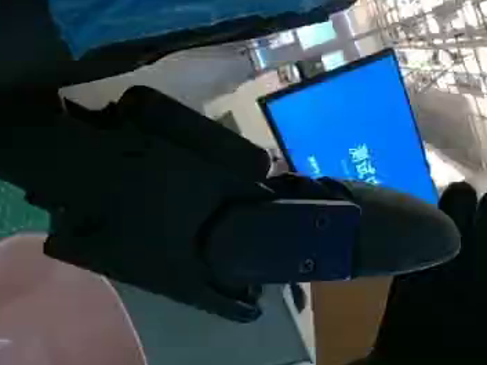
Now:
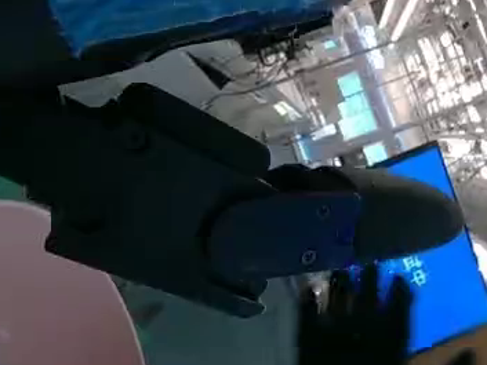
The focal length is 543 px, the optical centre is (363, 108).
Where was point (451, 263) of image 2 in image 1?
[403, 168]
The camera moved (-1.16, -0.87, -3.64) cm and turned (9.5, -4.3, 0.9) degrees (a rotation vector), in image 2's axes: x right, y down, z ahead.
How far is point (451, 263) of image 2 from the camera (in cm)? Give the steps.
Match in image 1: (403, 168)
Lens distortion: small
Corrected for the turn = (403, 168) rotated by (-9.5, 4.3, -0.9) degrees = (448, 262)
Parallax in x = 448 − 451 = -3 px, too small to triangulate
Depth ≈ 149.2 cm
